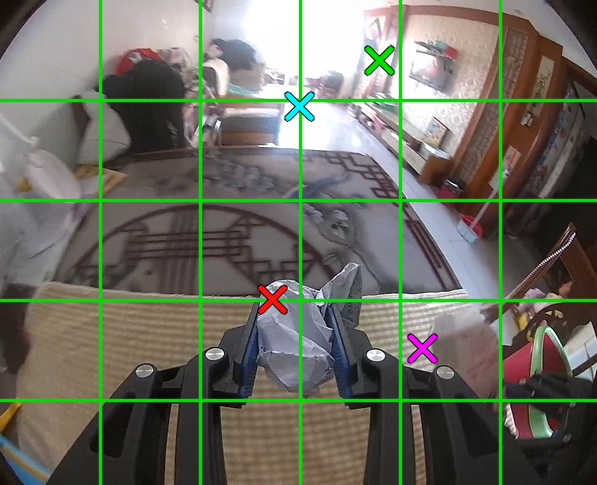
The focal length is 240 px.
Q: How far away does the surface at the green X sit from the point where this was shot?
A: Looks like 301.5 centimeters.
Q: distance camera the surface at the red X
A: Somewhere near 10.9 centimeters.
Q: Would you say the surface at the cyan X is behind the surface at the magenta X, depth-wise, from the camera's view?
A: yes
